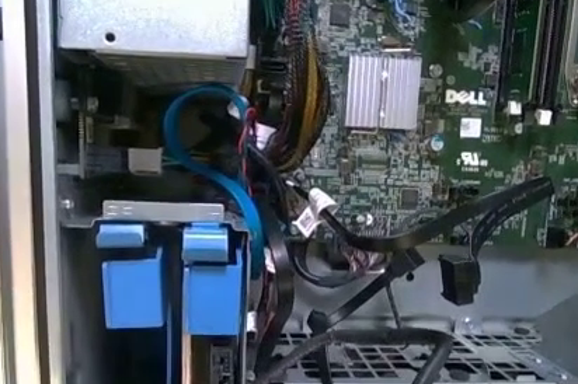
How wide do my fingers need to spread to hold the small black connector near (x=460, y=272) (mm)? Around 11 millimeters
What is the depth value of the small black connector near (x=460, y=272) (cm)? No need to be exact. Around 17 centimeters
